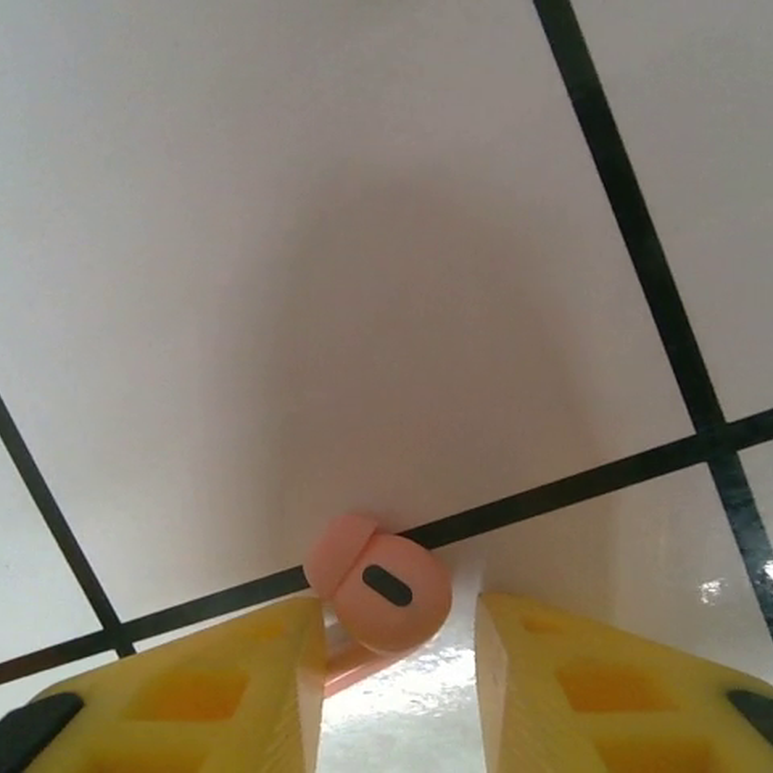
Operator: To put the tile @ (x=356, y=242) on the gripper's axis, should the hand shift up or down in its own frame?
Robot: up
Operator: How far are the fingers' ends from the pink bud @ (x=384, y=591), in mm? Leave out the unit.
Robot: 9
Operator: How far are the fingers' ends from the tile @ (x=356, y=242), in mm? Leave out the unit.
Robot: 56
